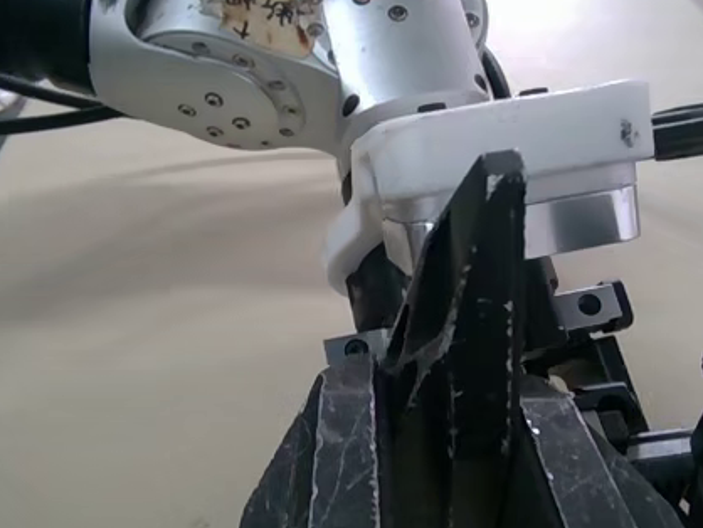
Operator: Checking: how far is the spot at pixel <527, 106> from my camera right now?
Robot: 0.112 m
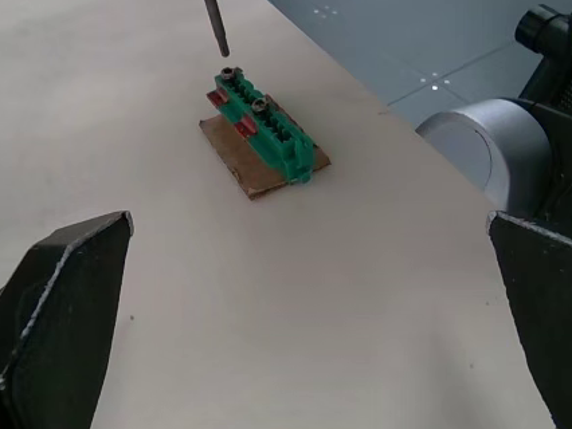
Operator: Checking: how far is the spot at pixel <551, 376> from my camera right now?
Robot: 0.084 m
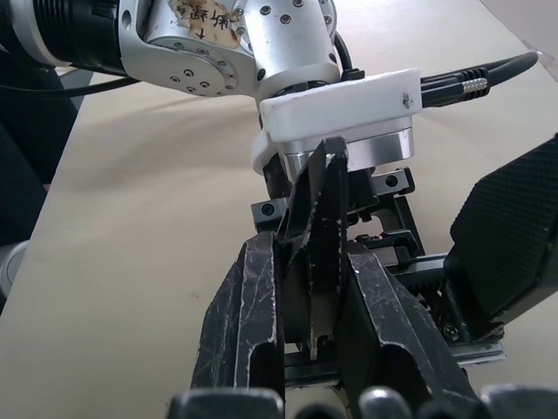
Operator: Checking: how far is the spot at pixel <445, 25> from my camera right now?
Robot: 0.301 m
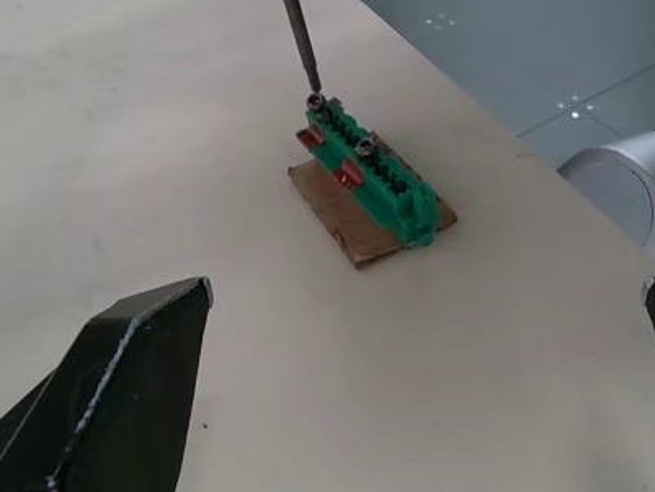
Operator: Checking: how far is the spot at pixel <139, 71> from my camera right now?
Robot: 0.231 m
